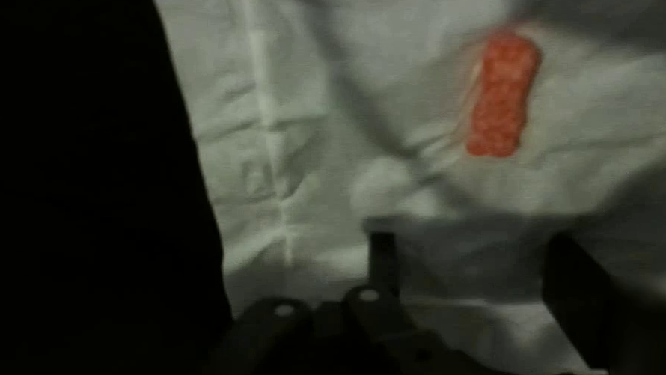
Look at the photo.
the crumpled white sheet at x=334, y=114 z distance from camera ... 12.7 cm
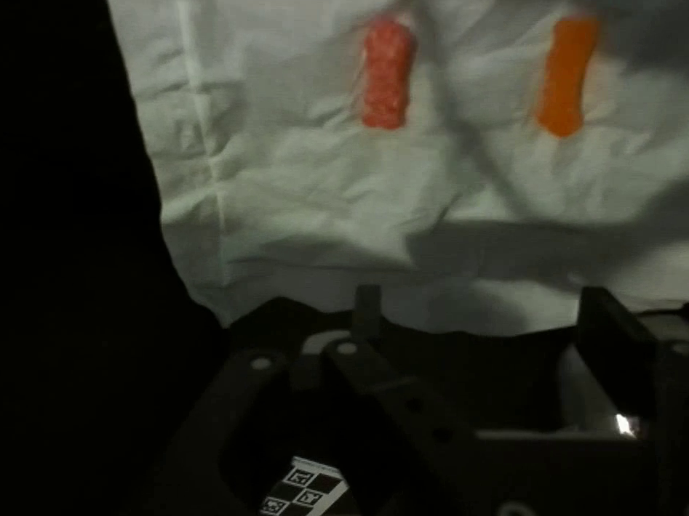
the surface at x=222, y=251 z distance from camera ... 20.9 cm
